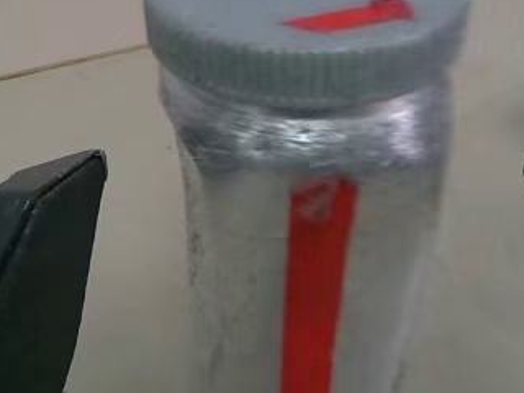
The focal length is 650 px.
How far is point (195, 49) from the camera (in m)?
0.08
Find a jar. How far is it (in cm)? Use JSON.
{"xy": [307, 38], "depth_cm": 8.0}
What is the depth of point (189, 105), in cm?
8.8
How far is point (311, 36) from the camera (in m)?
0.08
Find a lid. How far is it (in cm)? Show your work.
Pixel: (269, 13)
Opposite edges: (146, 14), (465, 14)
Span in the image = 465 − 146 = 319 px
Actual span ≈ 4.3 cm
Depth = focal length × actual span ÷ span in the image = 650 × 4.3 ÷ 319 = 8.8 cm
